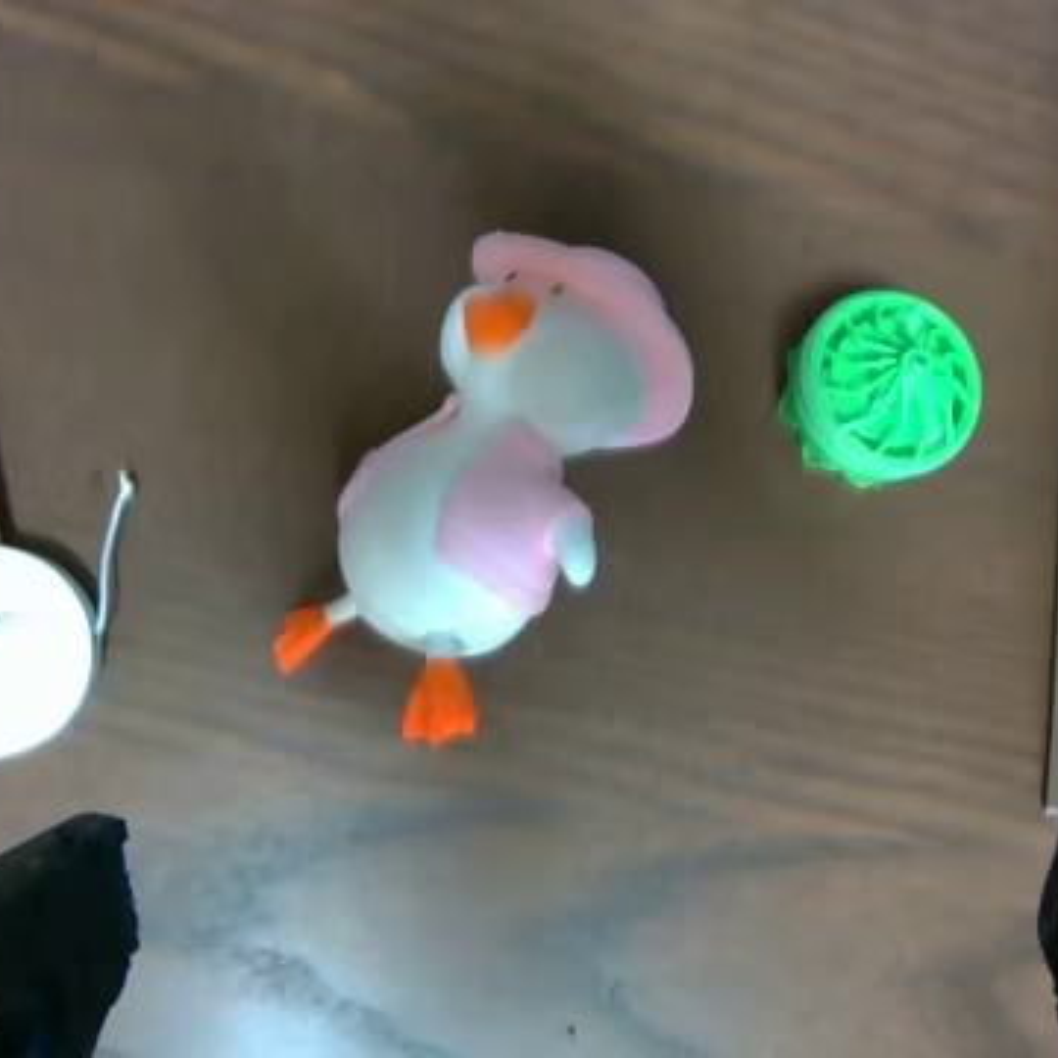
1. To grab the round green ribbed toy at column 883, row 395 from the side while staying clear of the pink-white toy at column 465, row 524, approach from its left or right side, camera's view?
Right
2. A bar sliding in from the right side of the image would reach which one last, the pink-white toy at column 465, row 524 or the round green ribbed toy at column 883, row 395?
The pink-white toy
